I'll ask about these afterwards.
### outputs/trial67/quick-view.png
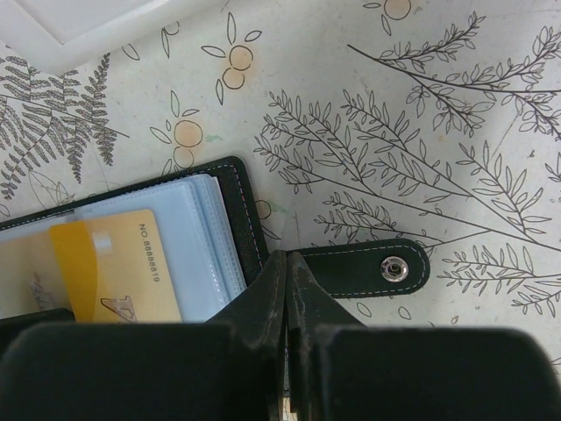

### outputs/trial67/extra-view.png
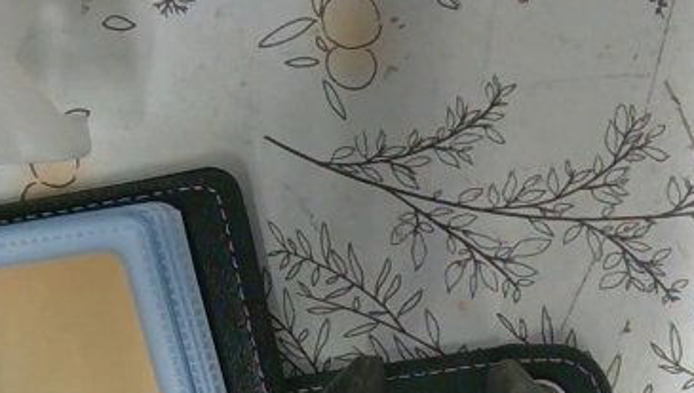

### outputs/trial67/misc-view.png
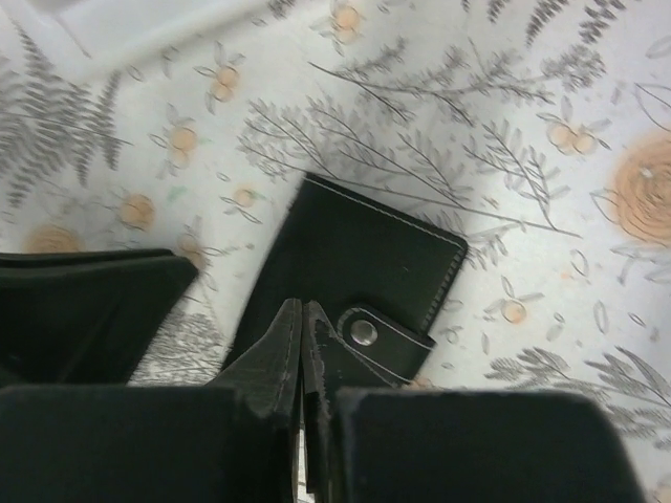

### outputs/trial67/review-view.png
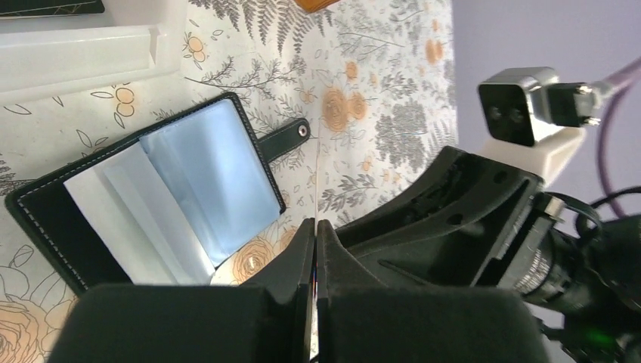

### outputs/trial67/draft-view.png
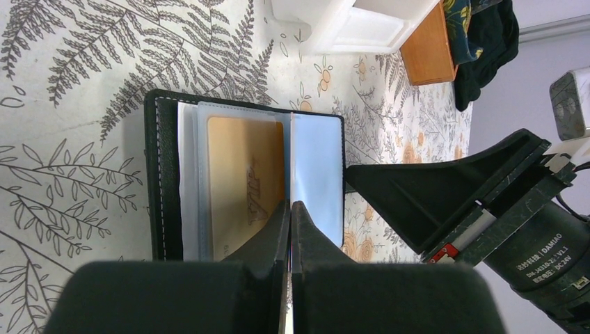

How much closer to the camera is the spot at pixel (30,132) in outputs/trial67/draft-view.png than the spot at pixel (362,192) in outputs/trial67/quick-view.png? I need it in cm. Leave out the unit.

5

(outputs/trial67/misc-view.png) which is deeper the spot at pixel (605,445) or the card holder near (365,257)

card holder near (365,257)

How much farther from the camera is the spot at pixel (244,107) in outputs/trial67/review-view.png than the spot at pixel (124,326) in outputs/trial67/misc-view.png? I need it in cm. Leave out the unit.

7

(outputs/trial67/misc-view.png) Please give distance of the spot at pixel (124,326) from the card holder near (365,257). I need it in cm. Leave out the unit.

10

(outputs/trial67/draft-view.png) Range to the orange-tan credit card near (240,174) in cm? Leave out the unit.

14

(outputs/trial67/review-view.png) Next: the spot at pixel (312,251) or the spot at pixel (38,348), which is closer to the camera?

spot at pixel (312,251)

